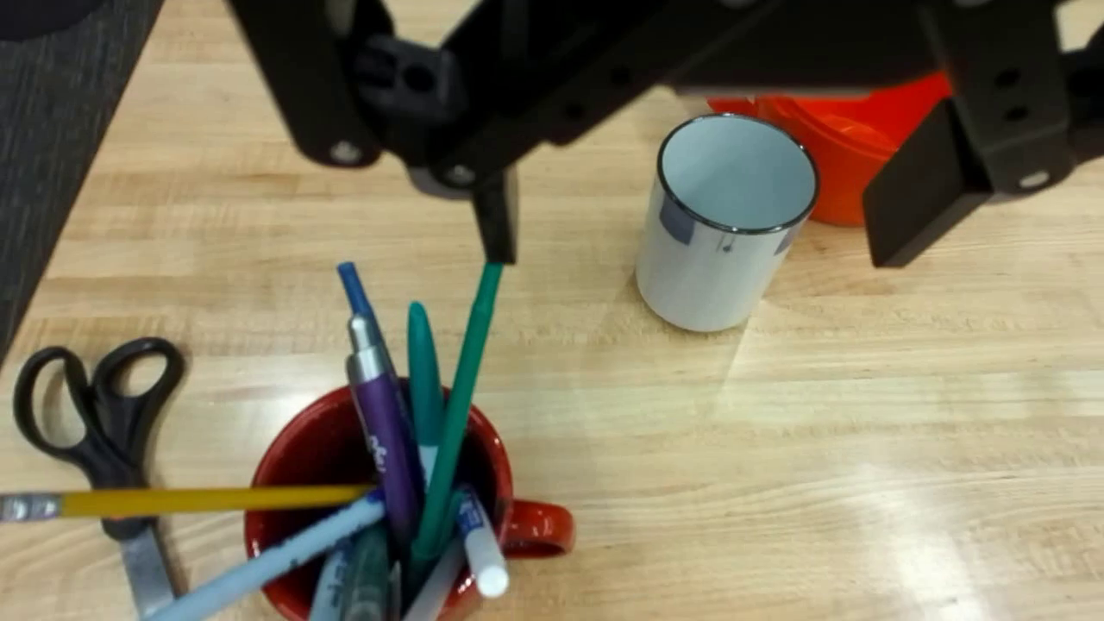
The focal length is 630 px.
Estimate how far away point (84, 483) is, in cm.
30.7
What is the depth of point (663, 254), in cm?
30.9
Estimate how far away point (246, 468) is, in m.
0.31
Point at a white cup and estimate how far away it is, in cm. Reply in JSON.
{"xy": [734, 191], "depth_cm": 28.5}
